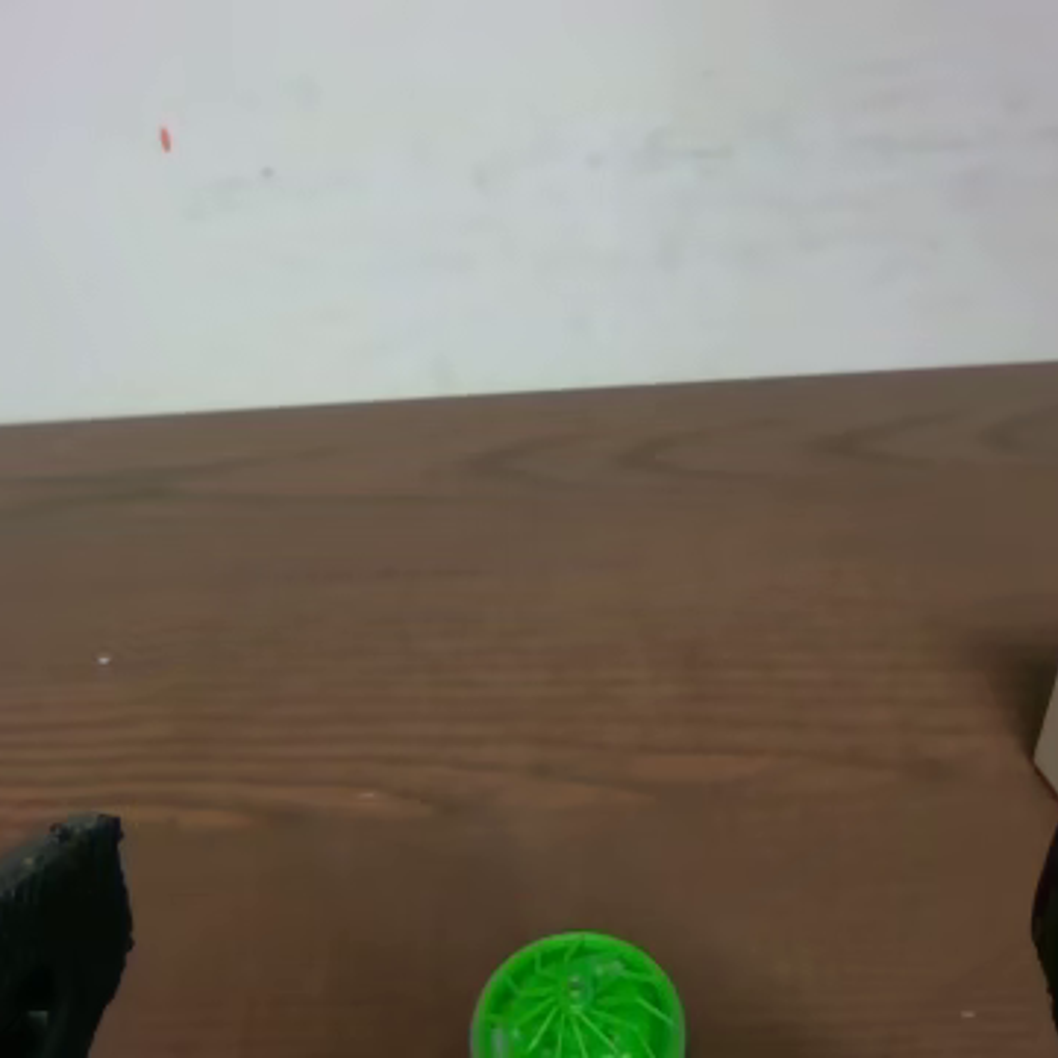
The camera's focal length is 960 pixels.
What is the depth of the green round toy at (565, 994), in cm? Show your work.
Real span ≈ 4.7 cm
Edges: (483, 994), (674, 994)
Span in the image = 674 − 483 = 191 px
Distance from the camera = focal length × real span ÷ span in the image = 960 × 4.7 ÷ 191 = 23.6 cm
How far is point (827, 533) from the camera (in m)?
0.457
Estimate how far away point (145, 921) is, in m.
0.289
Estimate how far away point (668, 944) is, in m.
0.274
